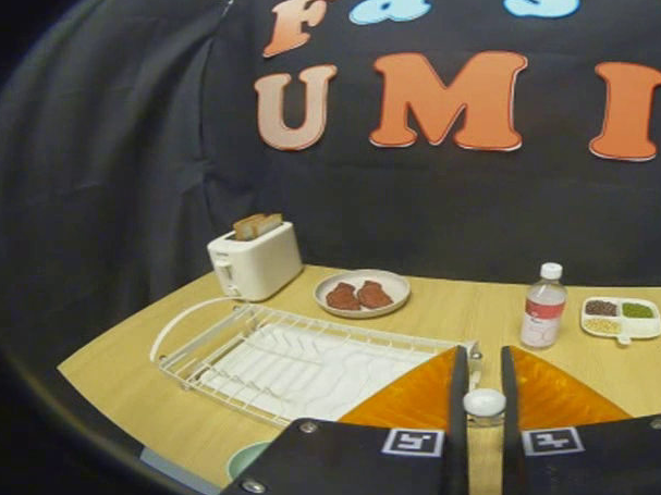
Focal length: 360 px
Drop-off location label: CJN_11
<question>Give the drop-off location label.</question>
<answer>CJN_11</answer>
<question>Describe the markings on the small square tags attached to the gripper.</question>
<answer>black and white blocky marker patterns</answer>
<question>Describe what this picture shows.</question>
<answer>A gripper with orange fingers faces a wooden table holding a toaster with bread, a plate of brown food, a white dish rack, a bottle and a divided tray, with large letters on a black curtain behind.</answer>
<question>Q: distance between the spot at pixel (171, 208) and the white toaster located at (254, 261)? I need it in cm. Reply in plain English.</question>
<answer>The estimated distance from the white toaster located at (254, 261) to the spot at pixel (171, 208) is 55.1 cm.</answer>
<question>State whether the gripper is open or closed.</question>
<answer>The gripper is open, with a gap between its two fingers.</answer>
